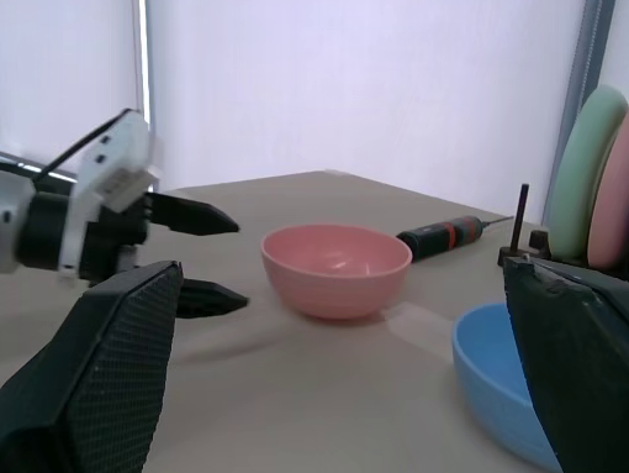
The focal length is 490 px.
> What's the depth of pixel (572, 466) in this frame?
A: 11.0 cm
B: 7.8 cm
B
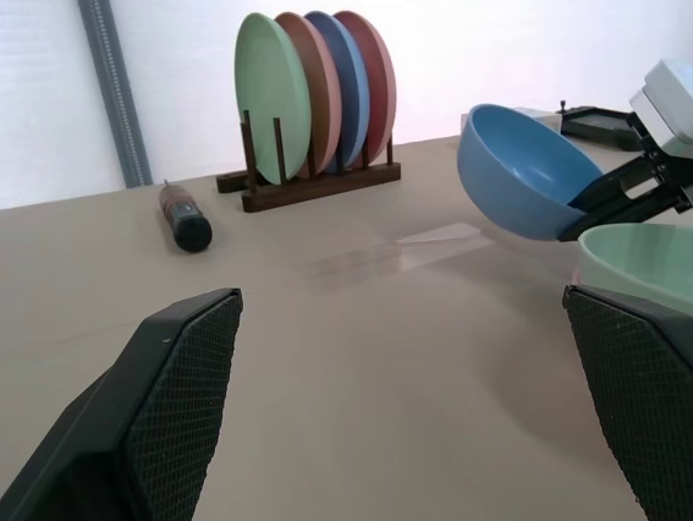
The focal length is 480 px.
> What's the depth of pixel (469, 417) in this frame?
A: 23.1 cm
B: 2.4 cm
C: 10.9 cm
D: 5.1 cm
A
